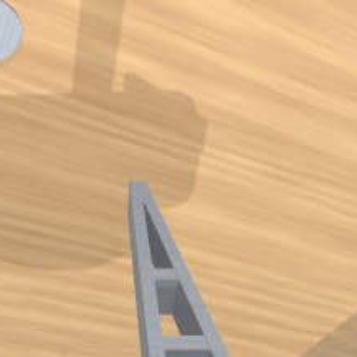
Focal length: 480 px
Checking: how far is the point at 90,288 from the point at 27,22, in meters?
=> About 0.171 meters.
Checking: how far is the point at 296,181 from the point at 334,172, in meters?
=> About 0.019 meters.
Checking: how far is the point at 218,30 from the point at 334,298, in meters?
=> About 0.221 meters.
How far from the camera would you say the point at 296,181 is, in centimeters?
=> Close to 25.9 centimeters.
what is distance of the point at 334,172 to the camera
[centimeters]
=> Looks like 26.0 centimeters.
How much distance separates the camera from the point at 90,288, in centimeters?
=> I'd say 28.7 centimeters.
